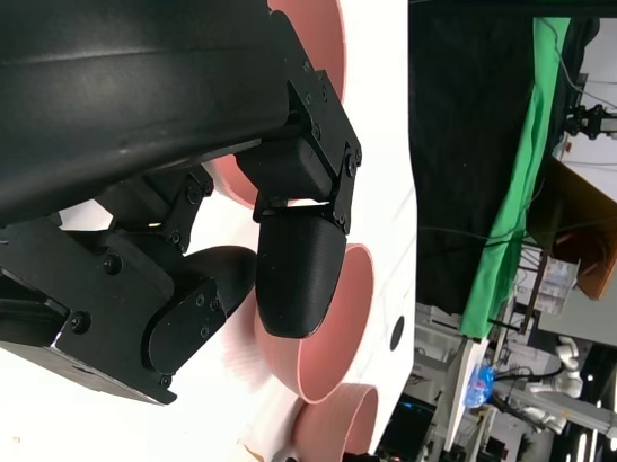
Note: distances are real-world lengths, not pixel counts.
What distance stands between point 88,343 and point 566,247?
47.06 inches

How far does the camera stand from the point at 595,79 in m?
1.738

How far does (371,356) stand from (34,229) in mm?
587

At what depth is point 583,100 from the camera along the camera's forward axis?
1.288m

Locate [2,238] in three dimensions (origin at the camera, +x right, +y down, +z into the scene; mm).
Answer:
(-44, 1, 63)

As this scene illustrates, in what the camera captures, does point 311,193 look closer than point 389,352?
Yes

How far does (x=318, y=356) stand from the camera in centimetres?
35.8

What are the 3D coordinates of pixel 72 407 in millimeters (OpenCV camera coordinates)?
(-107, 80, 197)

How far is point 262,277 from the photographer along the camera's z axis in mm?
124

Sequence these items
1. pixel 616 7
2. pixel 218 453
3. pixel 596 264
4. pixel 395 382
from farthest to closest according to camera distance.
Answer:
1. pixel 596 264
2. pixel 395 382
3. pixel 616 7
4. pixel 218 453

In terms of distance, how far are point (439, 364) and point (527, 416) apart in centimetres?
140.2

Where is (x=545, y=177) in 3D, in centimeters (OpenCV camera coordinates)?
(61.7, -14.0, 117.8)

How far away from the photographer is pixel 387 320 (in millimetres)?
645

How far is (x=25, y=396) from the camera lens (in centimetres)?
17.5

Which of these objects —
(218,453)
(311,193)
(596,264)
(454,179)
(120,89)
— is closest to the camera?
(120,89)

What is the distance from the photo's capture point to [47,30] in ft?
0.179

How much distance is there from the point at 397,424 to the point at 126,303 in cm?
276.0

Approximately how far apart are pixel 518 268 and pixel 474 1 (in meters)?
0.678

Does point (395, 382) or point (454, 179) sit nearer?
point (395, 382)

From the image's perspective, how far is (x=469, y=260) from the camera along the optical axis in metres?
1.010

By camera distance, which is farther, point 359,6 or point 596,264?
point 596,264

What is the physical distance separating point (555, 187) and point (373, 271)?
1005 mm

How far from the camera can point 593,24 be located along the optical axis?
1.025 metres
